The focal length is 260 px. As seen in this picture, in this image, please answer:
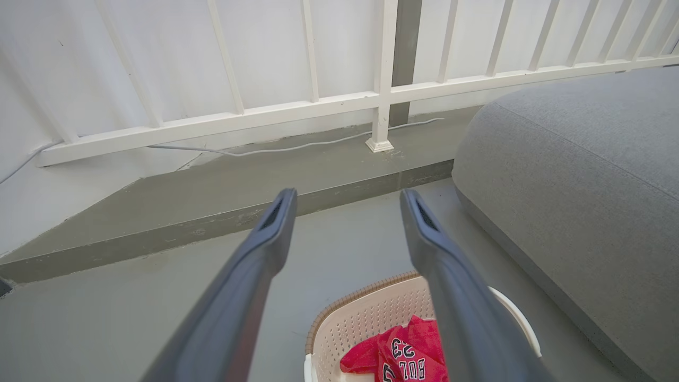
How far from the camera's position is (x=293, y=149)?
85.2cm

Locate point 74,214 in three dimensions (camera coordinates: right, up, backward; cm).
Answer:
(-67.3, -8.2, -63.3)

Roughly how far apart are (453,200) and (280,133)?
620 millimetres

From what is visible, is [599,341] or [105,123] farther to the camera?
[105,123]

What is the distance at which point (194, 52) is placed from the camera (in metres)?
0.738

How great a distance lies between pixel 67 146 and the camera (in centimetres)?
54.5

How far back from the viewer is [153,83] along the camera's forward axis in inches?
28.31

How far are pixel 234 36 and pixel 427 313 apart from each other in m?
0.859

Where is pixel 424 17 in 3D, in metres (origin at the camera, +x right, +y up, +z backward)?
(0.287, 0.552, -0.855)

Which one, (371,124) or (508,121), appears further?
(371,124)

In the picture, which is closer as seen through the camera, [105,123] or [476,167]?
[476,167]

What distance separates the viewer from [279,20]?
75.8 cm

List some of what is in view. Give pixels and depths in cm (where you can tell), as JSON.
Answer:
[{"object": "pale cable", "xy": [297, 147]}, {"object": "white railing", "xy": [371, 101], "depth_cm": 72.6}]

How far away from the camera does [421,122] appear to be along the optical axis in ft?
3.191

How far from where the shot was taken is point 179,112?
0.802 meters

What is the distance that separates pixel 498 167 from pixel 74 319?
2.970 feet

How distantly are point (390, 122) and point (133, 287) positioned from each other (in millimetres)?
927

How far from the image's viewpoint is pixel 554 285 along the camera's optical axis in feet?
1.438
